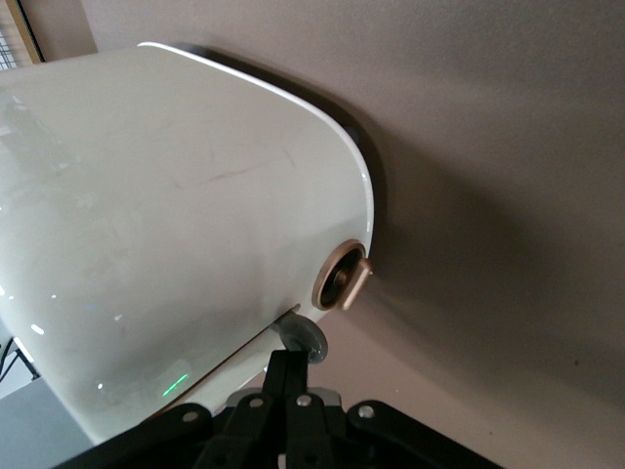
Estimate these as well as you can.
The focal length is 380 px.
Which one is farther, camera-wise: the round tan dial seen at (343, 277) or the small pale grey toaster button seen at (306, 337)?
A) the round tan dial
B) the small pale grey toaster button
A

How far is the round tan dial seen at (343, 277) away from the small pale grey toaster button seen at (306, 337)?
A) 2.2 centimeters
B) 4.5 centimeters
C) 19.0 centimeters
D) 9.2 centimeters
B

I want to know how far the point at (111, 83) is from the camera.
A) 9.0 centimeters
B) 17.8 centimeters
B

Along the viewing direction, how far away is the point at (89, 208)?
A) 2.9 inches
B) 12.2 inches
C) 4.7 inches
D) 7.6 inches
C

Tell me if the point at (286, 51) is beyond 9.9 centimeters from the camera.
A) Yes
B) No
A

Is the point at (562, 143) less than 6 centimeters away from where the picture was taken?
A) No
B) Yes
A

